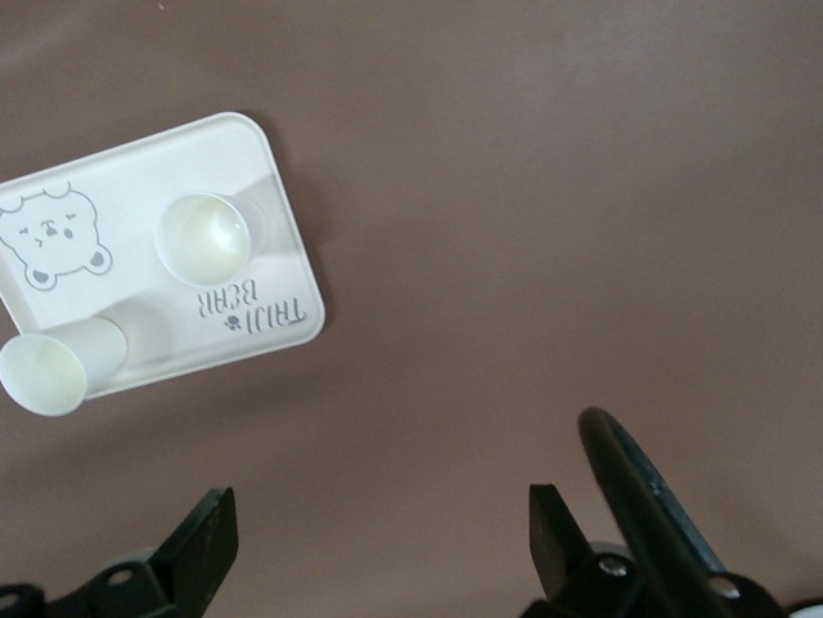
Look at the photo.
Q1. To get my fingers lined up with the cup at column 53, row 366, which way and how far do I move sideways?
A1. left: 12.1 in

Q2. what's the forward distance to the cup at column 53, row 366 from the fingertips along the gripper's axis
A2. 10.9 in

